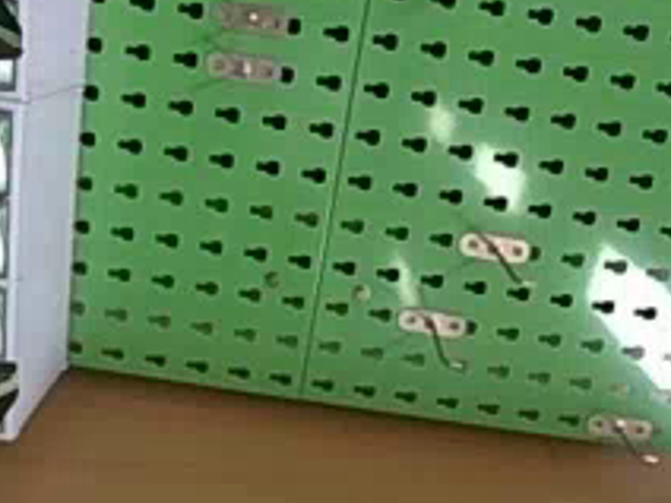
depth reading for the point at (45, 229)	0.738 m
depth reading for the point at (504, 74)	0.779 m
depth reading for the point at (295, 419)	0.920 m
depth reading for the point at (134, 438)	0.827 m
depth reading for the point at (583, 482)	0.898 m
depth reading for the point at (656, 150)	0.811 m
depth to the point at (501, 86)	0.784 m
